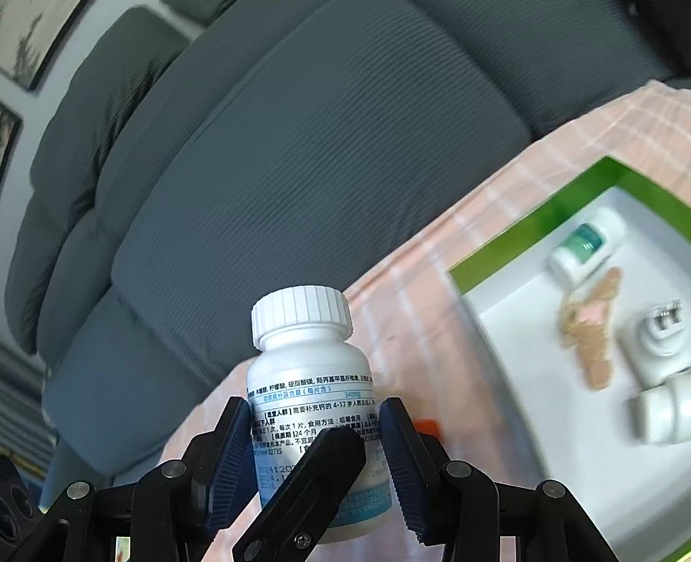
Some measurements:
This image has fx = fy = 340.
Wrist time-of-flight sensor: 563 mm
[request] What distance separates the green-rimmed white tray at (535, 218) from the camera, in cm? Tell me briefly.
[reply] Roughly 25.2 cm from the viewpoint.
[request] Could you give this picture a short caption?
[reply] Gripper at work beside a dark sofa
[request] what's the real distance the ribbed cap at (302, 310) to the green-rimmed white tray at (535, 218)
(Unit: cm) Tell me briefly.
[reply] Just about 23.1 cm.
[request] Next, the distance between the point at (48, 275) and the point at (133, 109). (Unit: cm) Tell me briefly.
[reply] Roughly 53.1 cm in a straight line.
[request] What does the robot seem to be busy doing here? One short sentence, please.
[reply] It seems to be picking up or moving a white bottle near an open box of small items.
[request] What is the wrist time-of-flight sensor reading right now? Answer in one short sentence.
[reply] The wrist time-of-flight sensor reads 563 mm.
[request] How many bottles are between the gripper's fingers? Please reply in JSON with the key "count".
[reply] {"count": 1}
